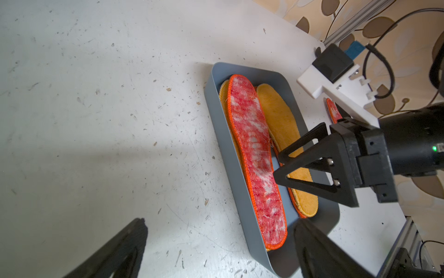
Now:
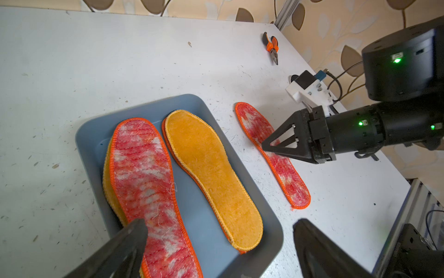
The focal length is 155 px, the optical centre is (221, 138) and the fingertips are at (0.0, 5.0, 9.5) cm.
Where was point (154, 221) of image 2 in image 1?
[257, 163]
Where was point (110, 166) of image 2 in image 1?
[228, 107]
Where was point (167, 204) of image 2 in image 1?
[266, 154]
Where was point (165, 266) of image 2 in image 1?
[264, 200]
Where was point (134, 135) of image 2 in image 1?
[243, 89]
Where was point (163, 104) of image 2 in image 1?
[257, 74]
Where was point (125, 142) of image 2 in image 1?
[237, 92]
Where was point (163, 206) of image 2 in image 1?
[263, 154]
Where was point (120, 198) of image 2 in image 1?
[238, 135]
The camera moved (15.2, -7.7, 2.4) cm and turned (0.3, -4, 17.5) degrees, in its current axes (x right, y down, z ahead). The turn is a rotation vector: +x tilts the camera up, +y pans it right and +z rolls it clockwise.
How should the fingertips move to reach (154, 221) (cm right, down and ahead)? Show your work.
In image 1: (257, 163)
Lens distortion: small
With the camera's turn undone = (257, 163) rotated by (-0.3, 4, -17.5) degrees = (275, 150)
Parallax in x = 275 − 154 = 121 px
Pixels from centre = 275 − 221 = 54 px
Depth = (focal length × move right − pixels from centre × move ahead) ÷ parallax = (155 × 15.2 − 54 × 2.4) ÷ 121 = (2356 − 129.6) ÷ 121 = 2226.4 ÷ 121 = 18.4 cm
Right of the camera ≈ -8.0 cm
Down from the camera ≈ 9.2 cm
Offset = (right, down, depth) − fingertips = (-8.0, 9.2, 18.4) − (0.0, 5.0, 9.5) = (-8.0, 4.2, 8.9) cm
Between the fingers? no
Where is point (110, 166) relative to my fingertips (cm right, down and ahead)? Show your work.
In image 1: (228, 107)
Lens distortion: small
With the camera's turn undone = (228, 107) rotated by (-0.3, 4, -17.5) degrees = (229, 105)
Parallax in x = 229 − 110 = 119 px
Pixels from centre = 229 − 221 = 8 px
Depth = (focal length × move right − pixels from centre × move ahead) ÷ parallax = (155 × 15.2 − 8 × 2.4) ÷ 119 = (2356 − 19.2) ÷ 119 = 2336.8 ÷ 119 = 19.6 cm
Right of the camera ≈ -14.0 cm
Down from the camera ≈ 3.4 cm
Offset = (right, down, depth) − fingertips = (-14.0, 3.4, 19.6) − (0.0, 5.0, 9.5) = (-14.0, -1.6, 10.1) cm
Between the fingers? no
